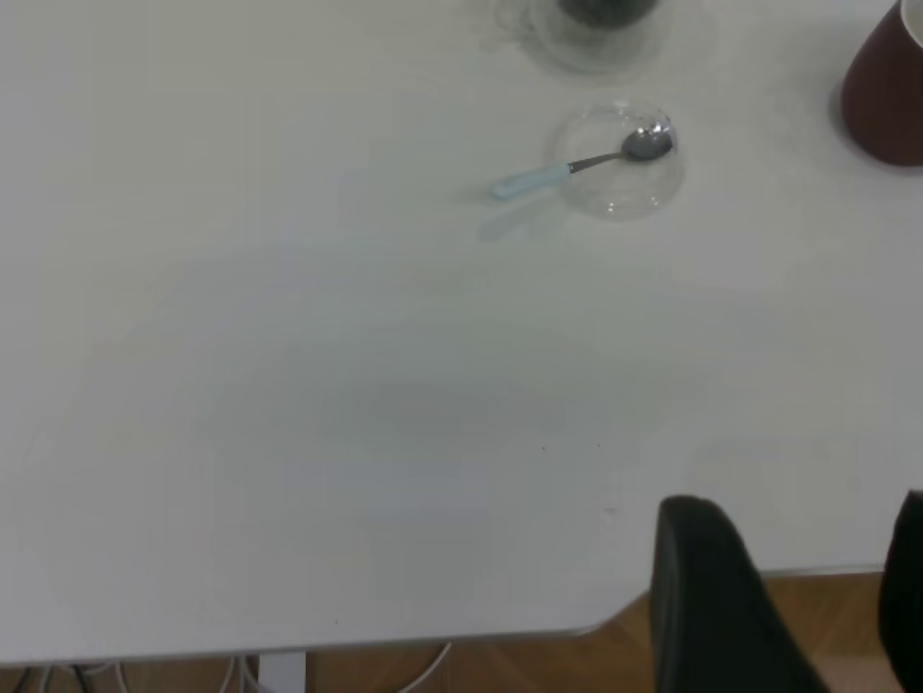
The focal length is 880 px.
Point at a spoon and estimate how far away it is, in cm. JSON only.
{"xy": [645, 145], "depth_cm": 56.3}
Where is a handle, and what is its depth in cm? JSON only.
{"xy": [521, 184], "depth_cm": 55.3}
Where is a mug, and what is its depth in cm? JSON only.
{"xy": [883, 85], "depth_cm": 53.5}
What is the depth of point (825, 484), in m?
0.475
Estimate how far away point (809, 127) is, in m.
0.577
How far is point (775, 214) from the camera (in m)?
0.548
